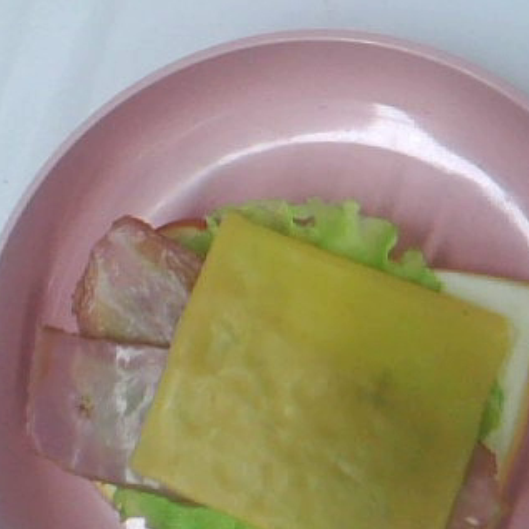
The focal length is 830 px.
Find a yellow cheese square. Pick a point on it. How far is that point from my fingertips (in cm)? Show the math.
Where the fingertips would meet: pixel (249, 501), depth ≈ 12.0 cm
Yellow cheese square: pixel (326, 381), depth ≈ 22.0 cm
Ahead = object depth − fingertip depth = 22.0 − 12.0 = 10.0 cm
Right of the fingertips ≈ 2.1 cm
Down from the fingertips ≈ -0.6 cm
Total distance = √(ahead² + right² + down²) = √(10.0² + 2.1² + (-0.6)²) = 10.2 cm
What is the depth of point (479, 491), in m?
0.22
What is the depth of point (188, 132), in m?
0.27
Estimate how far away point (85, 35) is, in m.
0.30
